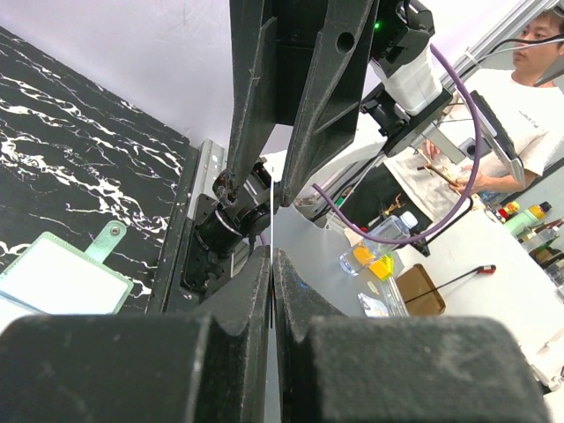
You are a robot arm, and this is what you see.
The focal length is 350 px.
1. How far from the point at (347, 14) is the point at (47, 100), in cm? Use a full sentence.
Going straight from the point at (47, 100) to the point at (347, 14) covers 51.1 cm.
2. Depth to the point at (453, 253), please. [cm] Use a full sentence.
The camera's distance to the point at (453, 253) comes out to 237.2 cm.
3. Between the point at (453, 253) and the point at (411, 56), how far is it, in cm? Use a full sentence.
The real-world distance between the point at (411, 56) and the point at (453, 253) is approximately 238.2 cm.
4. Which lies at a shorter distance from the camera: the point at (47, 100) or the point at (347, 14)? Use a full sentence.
Comparing how far the point at (47, 100) and the point at (347, 14) are from the camera, the nearer is the point at (347, 14).
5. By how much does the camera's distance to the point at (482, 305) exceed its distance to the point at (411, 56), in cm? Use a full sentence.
The distance from the camera to the point at (482, 305) exceeds that to the point at (411, 56) by 180.5 cm.
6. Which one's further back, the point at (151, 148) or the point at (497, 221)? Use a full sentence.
Of the point at (151, 148) and the point at (497, 221), the one sitting further away is the point at (497, 221).
